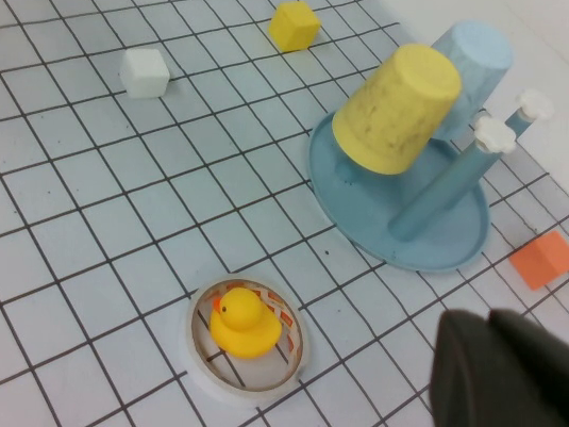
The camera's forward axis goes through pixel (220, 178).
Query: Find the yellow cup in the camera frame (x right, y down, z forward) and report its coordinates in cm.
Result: (12.3, -3.9, 48.6)
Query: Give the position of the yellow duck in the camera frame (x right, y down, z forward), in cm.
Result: (1.7, 10.0, 43.0)
